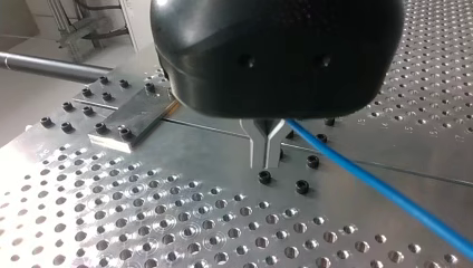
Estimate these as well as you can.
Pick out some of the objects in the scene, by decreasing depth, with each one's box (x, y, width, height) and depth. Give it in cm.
1. dark metal tube: [0, 51, 112, 33]; 50.9 cm
2. black bolt: [81, 88, 12, 9]; 38.7 cm
3. black bolt: [83, 106, 11, 10]; 35.6 cm
4. rectangular metal plate: [89, 86, 88, 67]; 34.9 cm
5. black bolt: [40, 117, 12, 11]; 34.7 cm
6. black bolt: [61, 122, 12, 11]; 33.5 cm
7. black bolt: [95, 123, 13, 12]; 32.0 cm
8. black bolt: [119, 127, 14, 14]; 31.8 cm
9. black bolt: [325, 118, 10, 8]; 31.1 cm
10. black bolt: [307, 155, 12, 14]; 27.1 cm
11. black bolt: [259, 171, 13, 13]; 26.1 cm
12. black bolt: [296, 180, 13, 14]; 25.5 cm

